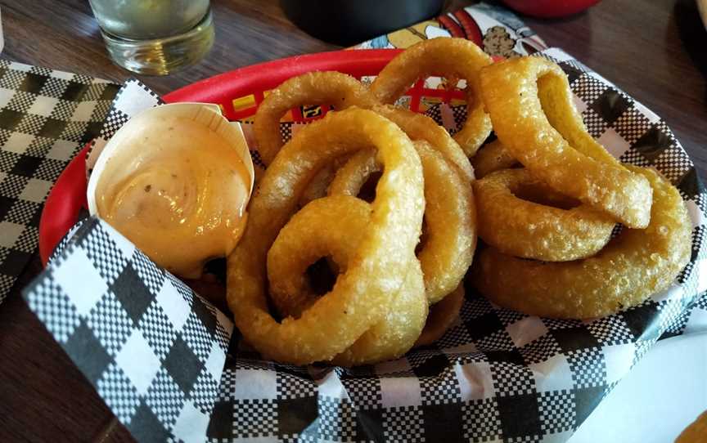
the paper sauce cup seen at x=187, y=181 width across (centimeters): 6.4
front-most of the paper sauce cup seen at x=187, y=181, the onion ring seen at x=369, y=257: onion ring
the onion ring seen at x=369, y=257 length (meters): 0.087
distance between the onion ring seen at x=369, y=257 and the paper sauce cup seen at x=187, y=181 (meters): 0.085
